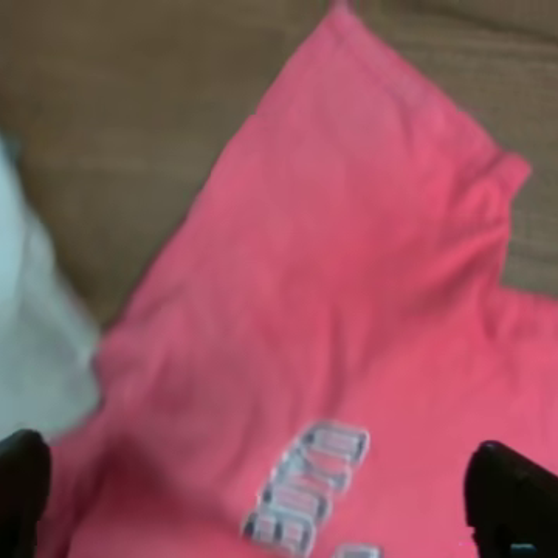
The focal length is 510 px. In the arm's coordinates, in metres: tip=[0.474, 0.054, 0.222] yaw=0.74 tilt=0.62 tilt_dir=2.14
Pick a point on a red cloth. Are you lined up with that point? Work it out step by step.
Red cloth: pixel (324, 310)
Spot straight below the gripper: (217, 388)
Offset right in the picture ≈ 0.070 m
Offset up in the picture ≈ 0.050 m
Picture right, in the arm's axes = (cos(yaw), sin(yaw)) = (cos(0.74), sin(0.74)) = (0.738, 0.674)
Picture up, in the arm's axes = (-sin(yaw), cos(yaw)) = (-0.674, 0.738)
Move = offset right × picture right + offset up × picture up = 0.070 × (0.738, 0.674) + 0.050 × (-0.674, 0.738) = (0.018, 0.084) m
Target = tip + move = (0.474, 0.054) + (0.018, 0.084) = (0.492, 0.138) m
Length of the move = √(0.018² + 0.084²) = 0.086 m
Lined up (within 0.02 m)? 0.086 ≥ 0.02, so no
